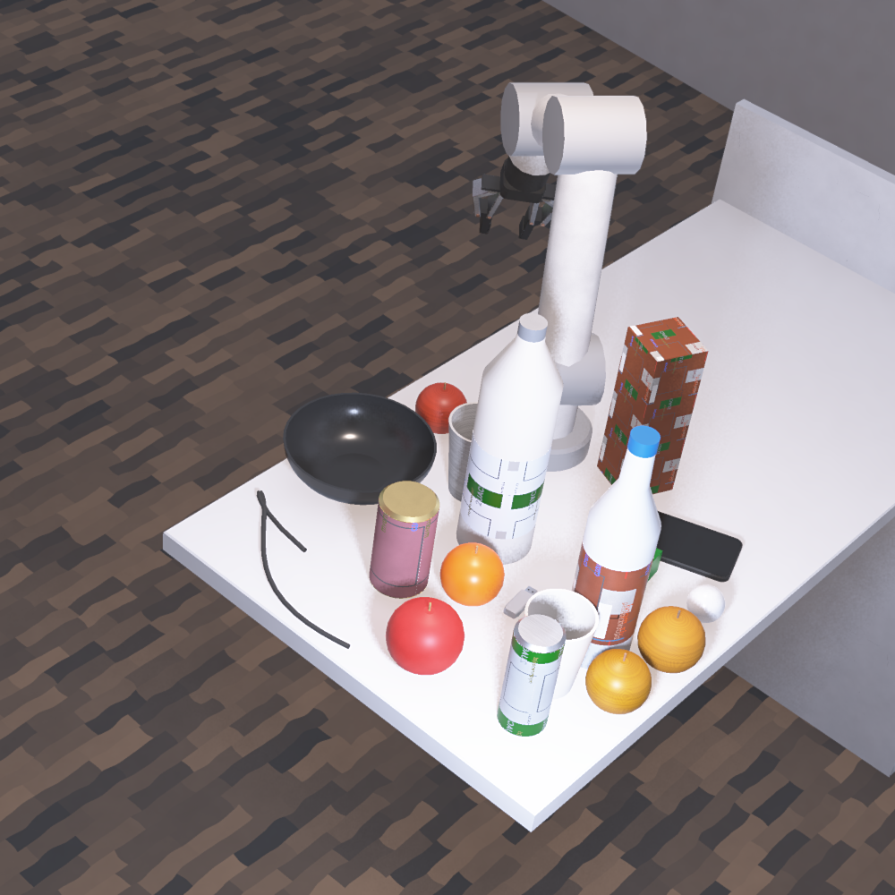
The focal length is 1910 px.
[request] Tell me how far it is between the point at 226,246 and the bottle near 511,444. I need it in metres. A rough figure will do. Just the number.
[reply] 2.1
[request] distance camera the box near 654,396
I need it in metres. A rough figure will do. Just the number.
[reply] 2.2
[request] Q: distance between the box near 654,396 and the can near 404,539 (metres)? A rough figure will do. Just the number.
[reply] 0.3
